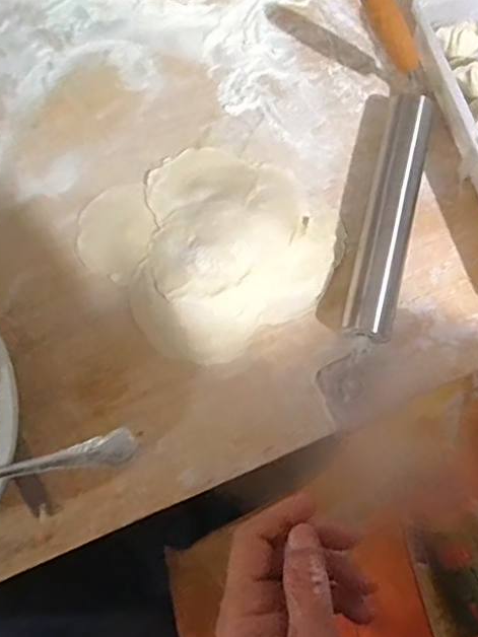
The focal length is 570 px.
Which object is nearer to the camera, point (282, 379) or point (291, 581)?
point (291, 581)

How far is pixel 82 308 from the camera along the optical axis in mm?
450

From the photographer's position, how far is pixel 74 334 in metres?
0.45

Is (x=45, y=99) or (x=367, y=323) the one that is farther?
(x=45, y=99)

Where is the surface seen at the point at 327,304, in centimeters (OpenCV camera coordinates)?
(6.8, -1.1, 43.7)

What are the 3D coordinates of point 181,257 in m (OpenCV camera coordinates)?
(-0.043, -0.048, 0.437)

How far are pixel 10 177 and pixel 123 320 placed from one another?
0.17 m

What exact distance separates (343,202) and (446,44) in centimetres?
16.0

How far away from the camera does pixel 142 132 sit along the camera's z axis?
0.49 meters

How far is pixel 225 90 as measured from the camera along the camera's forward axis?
0.49 metres

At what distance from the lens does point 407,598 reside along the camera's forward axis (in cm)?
43.6

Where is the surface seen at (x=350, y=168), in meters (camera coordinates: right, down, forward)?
(0.094, -0.126, 0.464)

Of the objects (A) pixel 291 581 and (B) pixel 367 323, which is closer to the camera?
(A) pixel 291 581

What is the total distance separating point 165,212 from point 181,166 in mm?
44

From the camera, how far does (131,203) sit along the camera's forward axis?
467 millimetres

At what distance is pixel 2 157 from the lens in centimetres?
49.3

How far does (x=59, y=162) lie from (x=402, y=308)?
30.9 cm

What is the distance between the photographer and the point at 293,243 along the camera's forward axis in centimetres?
43.8

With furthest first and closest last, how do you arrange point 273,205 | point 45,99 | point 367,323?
point 45,99 > point 273,205 > point 367,323

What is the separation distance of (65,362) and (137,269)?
88 millimetres

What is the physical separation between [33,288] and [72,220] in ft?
0.20

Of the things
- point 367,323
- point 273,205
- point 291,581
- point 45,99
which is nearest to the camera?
point 291,581

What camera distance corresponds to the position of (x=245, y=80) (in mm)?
491
